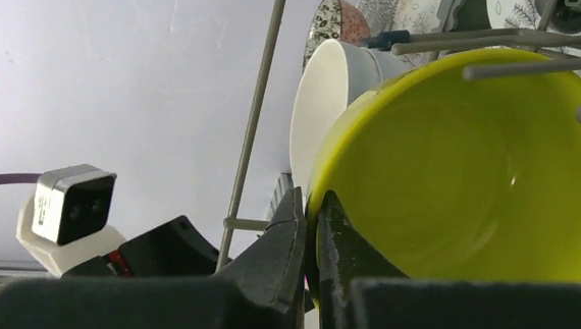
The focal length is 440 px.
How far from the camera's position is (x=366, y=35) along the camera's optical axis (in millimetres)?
424

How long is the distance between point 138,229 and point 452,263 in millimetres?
740

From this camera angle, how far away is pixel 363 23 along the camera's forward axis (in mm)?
424

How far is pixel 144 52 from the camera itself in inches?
23.69

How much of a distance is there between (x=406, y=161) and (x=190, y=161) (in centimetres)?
60.6

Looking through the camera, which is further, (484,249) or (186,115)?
(186,115)

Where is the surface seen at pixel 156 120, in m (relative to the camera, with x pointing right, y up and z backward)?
(-0.202, 0.067, -0.679)

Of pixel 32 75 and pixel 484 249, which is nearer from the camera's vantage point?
pixel 484 249

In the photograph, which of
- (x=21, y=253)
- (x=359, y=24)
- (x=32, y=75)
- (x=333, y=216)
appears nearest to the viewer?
(x=333, y=216)

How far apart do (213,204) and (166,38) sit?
0.331m

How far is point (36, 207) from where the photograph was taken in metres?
0.283

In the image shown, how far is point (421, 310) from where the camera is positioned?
3.2 cm

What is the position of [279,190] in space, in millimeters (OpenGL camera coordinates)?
(-18, -46, -782)

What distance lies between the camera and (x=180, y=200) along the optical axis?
0.797m

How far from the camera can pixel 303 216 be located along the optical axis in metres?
0.114

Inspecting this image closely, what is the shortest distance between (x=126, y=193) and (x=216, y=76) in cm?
27.7

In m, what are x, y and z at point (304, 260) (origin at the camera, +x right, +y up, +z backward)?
(0.003, -0.018, -0.085)

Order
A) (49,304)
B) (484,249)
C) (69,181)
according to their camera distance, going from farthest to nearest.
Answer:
(69,181)
(484,249)
(49,304)

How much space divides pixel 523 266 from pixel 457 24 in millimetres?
107

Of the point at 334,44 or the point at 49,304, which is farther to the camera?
the point at 334,44

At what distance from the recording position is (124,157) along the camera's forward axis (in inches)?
28.27

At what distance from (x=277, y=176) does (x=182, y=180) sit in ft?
0.534

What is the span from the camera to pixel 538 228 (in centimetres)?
17.0
